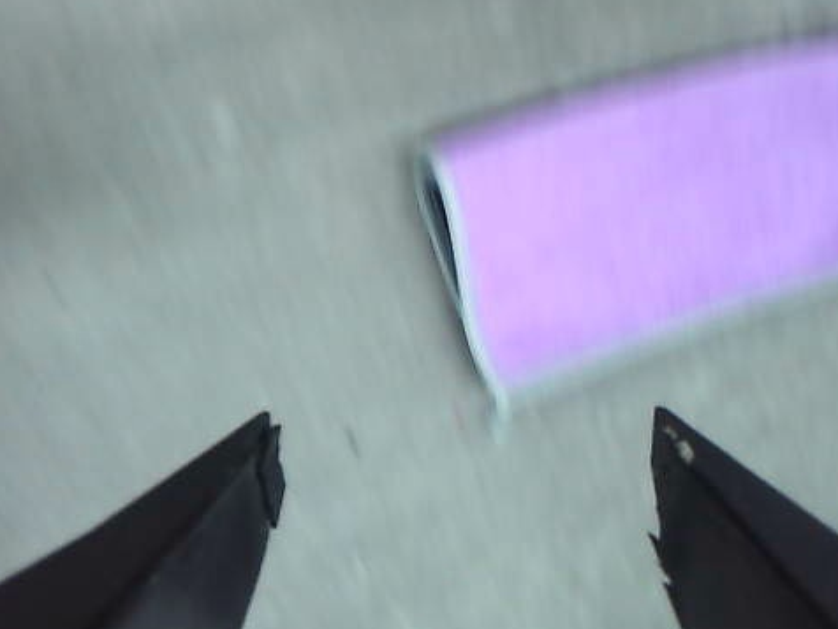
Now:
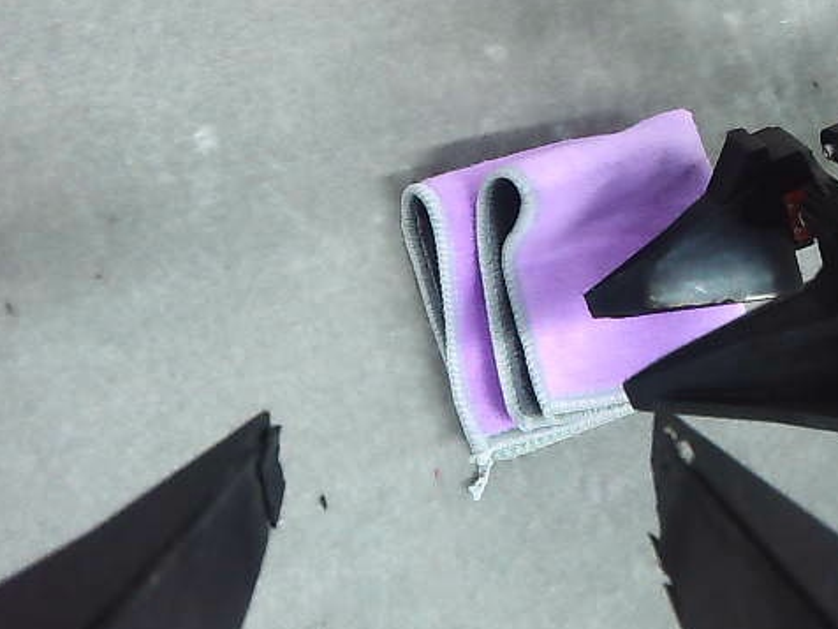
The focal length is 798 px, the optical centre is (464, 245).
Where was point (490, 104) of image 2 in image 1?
[494, 54]
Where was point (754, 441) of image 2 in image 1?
[756, 367]
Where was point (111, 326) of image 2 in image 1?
[146, 293]
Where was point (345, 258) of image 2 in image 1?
[360, 216]
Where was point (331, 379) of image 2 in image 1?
[354, 331]
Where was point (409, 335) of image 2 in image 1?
[424, 288]
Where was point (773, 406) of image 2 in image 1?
moved
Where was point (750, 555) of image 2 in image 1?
on the gripper
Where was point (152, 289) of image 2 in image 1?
[181, 257]
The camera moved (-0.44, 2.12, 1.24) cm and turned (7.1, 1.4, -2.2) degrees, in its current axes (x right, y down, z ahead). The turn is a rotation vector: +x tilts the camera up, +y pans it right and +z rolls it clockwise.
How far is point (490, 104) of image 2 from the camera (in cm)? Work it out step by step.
Same point in image 1: (494, 54)
Lens distortion: small
Without the rotation = (494, 54) rotated by (-7.1, -1.4, 2.2) degrees = (479, 157)
Disparity in y = 157 - 104 = 53 px
Pixels from centre = 157 - 245 = -88 px
Depth = (focal length * move down - pixels from centre * move ahead) / disparity = (798 * 2.12 - (-88) * 1.24) / 53 = (1691.76 - (-109.12)) / 53 = 1800.88 / 53 = 34.0 cm
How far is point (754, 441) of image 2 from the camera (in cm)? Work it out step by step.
Same point in image 1: (756, 367)
Lens distortion: small
Without the rotation = (756, 367) rotated by (-7.1, -1.4, 2.2) degrees = (735, 480)
Disparity in y = 480 - 441 = 39 px
Pixels from centre = 480 - 245 = 235 px
Depth = (focal length * move down - pixels from centre * move ahead) / disparity = (798 * 2.12 - 235 * 1.24) / 39 = (1691.76 - 291.4) / 39 = 1400.36 / 39 = 35.9 cm
